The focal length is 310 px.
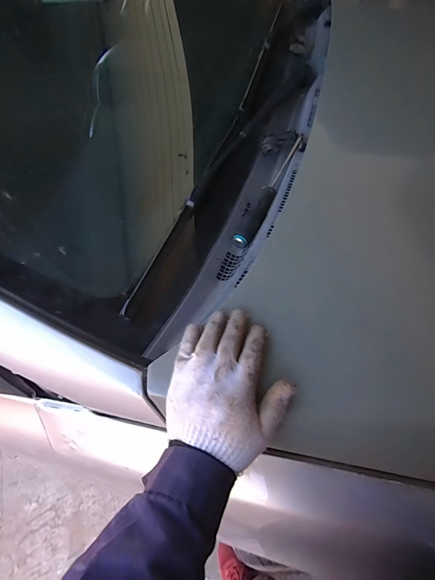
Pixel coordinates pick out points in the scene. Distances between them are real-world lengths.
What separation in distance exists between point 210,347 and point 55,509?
5.274 feet

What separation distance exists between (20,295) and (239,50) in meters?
0.73

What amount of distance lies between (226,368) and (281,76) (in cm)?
72.3

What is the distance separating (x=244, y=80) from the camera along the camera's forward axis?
0.65m

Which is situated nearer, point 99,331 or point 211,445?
point 211,445

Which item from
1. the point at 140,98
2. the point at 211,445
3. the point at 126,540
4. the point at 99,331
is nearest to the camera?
the point at 126,540

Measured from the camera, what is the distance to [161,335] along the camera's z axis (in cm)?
42.3

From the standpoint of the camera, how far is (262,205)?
0.52m

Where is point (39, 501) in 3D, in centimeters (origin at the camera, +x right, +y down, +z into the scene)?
(-83.7, 99.4, 146.4)

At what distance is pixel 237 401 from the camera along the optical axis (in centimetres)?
32.8

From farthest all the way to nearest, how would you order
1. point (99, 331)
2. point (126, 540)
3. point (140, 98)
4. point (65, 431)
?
point (140, 98) → point (65, 431) → point (99, 331) → point (126, 540)

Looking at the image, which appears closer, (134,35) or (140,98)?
(134,35)

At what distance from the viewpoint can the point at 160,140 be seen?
1492mm

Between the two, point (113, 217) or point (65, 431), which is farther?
point (113, 217)

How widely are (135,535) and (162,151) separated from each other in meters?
1.48

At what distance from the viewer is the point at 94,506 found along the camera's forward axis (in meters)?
1.41

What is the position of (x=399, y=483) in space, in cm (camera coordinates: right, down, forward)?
(21.5, 22.8, 36.8)

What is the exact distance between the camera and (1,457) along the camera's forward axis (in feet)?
5.10

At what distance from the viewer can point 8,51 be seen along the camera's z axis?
101.7 cm

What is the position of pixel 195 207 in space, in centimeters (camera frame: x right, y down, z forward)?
(-3.4, -12.7, 47.9)

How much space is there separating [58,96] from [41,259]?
154.1 cm

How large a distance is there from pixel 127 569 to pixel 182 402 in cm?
13.9

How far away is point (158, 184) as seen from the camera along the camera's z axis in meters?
1.40
